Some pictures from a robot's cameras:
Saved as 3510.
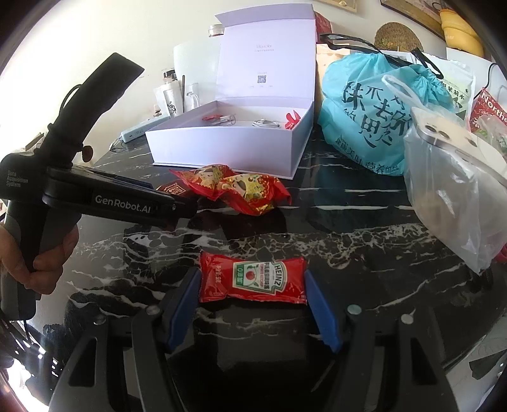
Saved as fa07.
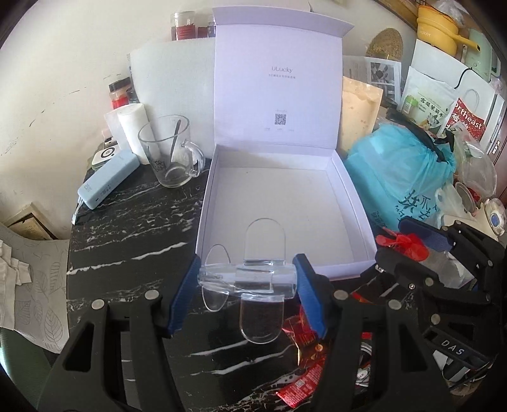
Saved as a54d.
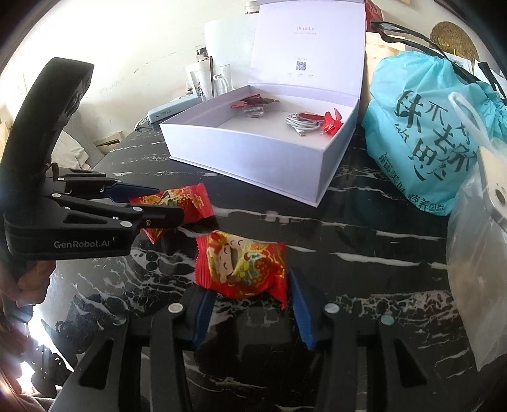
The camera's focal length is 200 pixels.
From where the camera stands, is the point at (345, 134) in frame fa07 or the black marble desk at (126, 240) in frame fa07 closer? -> black marble desk at (126, 240) in frame fa07
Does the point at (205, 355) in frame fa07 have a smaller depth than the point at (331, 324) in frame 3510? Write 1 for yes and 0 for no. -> 0
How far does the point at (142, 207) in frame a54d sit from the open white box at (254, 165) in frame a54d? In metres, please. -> 0.110
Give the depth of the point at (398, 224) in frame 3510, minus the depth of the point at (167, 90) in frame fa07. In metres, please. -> -0.133
